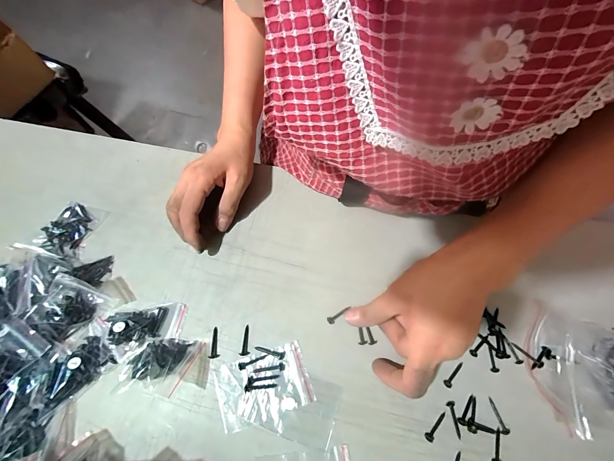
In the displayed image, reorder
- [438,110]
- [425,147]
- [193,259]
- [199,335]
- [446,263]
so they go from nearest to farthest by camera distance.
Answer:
[438,110] → [425,147] → [446,263] → [199,335] → [193,259]

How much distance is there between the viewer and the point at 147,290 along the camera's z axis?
31.6 cm

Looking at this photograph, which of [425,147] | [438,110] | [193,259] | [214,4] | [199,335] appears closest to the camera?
[438,110]

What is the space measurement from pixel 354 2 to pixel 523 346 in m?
0.350

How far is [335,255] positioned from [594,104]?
244 millimetres

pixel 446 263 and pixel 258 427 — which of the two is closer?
pixel 446 263

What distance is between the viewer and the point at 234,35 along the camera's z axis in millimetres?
352

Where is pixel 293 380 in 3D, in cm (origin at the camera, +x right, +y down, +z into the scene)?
(-1.3, 15.2, 27.5)

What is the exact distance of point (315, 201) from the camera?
0.365m

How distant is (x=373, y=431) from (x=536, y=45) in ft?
1.031

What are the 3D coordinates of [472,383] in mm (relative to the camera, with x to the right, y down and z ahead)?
(167, 155, 276)

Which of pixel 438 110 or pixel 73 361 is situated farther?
pixel 73 361

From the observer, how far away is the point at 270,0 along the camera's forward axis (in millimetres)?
168

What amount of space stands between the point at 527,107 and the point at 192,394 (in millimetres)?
358

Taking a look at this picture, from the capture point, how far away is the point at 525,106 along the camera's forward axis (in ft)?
0.528

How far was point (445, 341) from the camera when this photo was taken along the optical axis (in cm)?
21.7

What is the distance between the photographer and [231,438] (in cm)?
25.6

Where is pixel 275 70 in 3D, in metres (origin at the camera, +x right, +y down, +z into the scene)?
(-0.023, -0.116, 0.196)

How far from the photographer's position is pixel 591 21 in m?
0.122

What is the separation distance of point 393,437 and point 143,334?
10.67 inches

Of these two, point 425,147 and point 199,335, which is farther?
point 199,335

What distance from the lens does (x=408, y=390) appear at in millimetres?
234

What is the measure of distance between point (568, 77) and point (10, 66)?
1.165m
